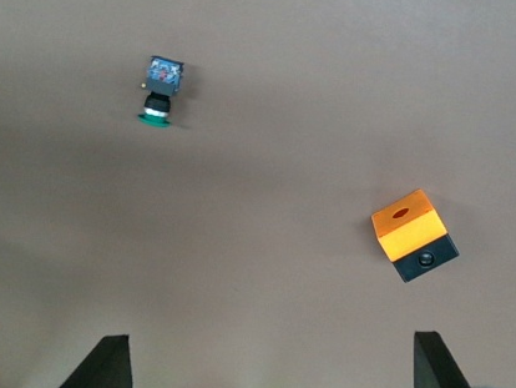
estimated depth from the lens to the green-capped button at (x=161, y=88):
556 mm.
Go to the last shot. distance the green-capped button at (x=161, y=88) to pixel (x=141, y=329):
341 mm.
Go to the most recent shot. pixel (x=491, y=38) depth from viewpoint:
517 mm.
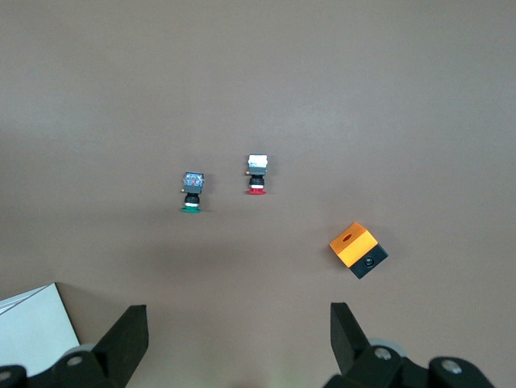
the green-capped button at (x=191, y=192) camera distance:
609 mm.
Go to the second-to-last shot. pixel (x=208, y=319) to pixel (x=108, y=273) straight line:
147 mm.
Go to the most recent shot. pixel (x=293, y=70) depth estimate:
604 mm.
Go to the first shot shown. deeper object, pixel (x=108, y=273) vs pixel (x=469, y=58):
Pixel (x=108, y=273).
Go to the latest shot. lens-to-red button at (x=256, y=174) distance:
612 mm.
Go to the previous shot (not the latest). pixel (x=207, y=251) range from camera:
647 mm.
